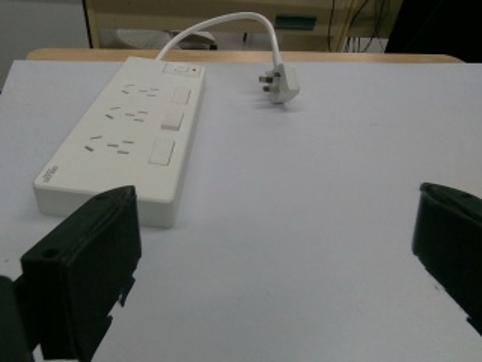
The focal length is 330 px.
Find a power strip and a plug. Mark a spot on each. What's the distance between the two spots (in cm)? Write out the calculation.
Power strip: pixel (124, 148), depth ≈ 23.8 cm
Plug: pixel (282, 79), depth ≈ 35.8 cm
Offset across the image ≈ 15.7 cm
Depth offset = 35.8 - 23.8 = 12.0 cm
Distance = √(offset across the image² + depth offset²) = √(15.7² + 12.0²) = 19.8 cm
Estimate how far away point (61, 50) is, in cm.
45.2
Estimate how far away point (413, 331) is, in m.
0.189
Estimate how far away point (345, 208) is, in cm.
26.1
